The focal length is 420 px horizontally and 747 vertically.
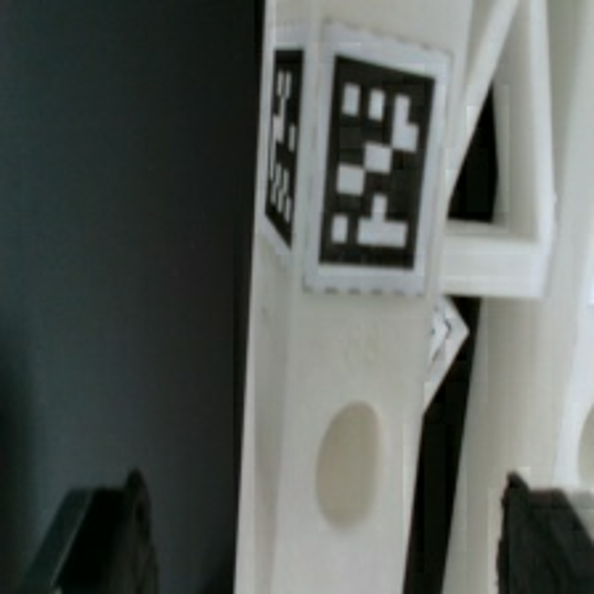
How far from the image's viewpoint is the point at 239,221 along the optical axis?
0.144 meters

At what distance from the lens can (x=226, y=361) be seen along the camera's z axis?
152 mm

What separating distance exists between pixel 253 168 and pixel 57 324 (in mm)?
82

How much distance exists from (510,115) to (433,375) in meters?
0.041

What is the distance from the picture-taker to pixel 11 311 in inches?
6.23

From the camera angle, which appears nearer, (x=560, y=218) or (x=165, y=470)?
(x=560, y=218)

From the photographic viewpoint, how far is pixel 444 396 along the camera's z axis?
0.139 meters

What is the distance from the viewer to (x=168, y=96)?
0.141 m

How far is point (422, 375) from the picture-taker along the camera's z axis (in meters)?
0.084

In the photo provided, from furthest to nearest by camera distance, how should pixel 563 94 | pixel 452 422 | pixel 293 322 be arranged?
pixel 452 422
pixel 563 94
pixel 293 322

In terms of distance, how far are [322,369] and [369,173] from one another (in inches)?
0.86

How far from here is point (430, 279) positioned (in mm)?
81

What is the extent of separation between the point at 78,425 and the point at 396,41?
0.480 ft

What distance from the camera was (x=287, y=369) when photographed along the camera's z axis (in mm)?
76

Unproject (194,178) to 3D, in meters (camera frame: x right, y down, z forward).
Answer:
(-0.036, -0.022, 0.144)

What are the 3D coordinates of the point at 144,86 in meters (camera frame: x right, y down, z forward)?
(-0.053, -0.039, 0.141)

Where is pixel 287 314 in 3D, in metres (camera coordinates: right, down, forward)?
(-0.002, 0.002, 0.076)

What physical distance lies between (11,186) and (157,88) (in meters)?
0.060

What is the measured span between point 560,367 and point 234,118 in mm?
102

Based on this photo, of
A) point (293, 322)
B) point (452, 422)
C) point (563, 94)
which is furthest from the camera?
point (452, 422)

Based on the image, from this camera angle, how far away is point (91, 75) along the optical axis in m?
0.143

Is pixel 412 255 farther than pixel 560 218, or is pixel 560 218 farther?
pixel 560 218

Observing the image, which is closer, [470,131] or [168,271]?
[470,131]
